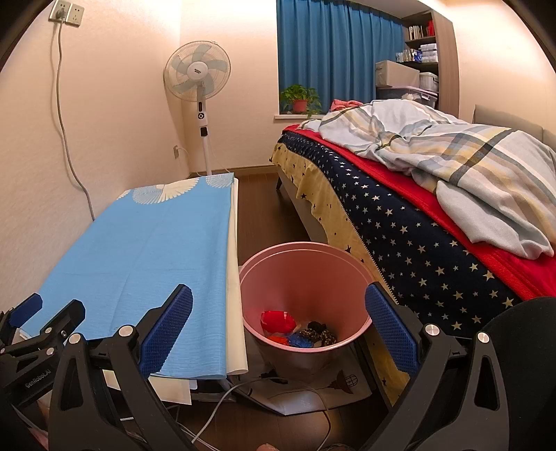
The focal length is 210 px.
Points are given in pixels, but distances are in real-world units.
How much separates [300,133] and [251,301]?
70.5cm

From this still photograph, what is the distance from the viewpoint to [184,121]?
4.626 feet

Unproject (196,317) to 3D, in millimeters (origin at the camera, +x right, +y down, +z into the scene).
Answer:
(-106, 116, 247)

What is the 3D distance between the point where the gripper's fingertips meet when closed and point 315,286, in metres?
0.363

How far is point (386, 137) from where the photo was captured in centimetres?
48.0

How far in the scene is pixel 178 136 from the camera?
134.9cm

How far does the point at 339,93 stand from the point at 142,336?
2.550 meters

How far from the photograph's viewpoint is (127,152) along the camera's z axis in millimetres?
676

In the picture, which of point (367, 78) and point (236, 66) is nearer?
point (236, 66)

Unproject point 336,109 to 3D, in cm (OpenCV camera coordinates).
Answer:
(54.6, -110.9, 171.5)

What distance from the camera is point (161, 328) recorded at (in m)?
0.071

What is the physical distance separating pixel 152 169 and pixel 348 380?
118.9 cm

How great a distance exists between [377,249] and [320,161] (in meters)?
0.327

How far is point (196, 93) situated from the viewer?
1.133 m

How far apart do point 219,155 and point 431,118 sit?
58.87 inches

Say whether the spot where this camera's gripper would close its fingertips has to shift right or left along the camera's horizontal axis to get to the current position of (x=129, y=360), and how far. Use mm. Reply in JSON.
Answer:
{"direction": "left", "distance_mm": 49}

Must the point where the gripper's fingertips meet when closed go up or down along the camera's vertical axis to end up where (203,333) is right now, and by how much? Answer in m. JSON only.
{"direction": "down", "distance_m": 0.092}

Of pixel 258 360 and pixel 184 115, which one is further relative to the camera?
pixel 184 115

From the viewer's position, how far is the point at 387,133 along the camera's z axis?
0.486 metres

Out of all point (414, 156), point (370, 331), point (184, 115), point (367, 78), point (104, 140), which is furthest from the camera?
point (367, 78)

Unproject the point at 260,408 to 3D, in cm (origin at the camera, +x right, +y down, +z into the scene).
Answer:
(-3.9, 40.3, 34.8)

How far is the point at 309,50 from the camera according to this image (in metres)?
1.686

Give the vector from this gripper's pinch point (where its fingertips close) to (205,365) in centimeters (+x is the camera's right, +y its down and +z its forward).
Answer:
(-7.9, 11.3, 5.9)

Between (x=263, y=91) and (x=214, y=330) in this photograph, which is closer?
(x=214, y=330)

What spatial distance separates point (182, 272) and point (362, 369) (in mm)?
465

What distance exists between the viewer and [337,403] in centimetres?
33.8

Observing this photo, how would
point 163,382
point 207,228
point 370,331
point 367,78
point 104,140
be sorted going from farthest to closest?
1. point 367,78
2. point 104,140
3. point 207,228
4. point 370,331
5. point 163,382
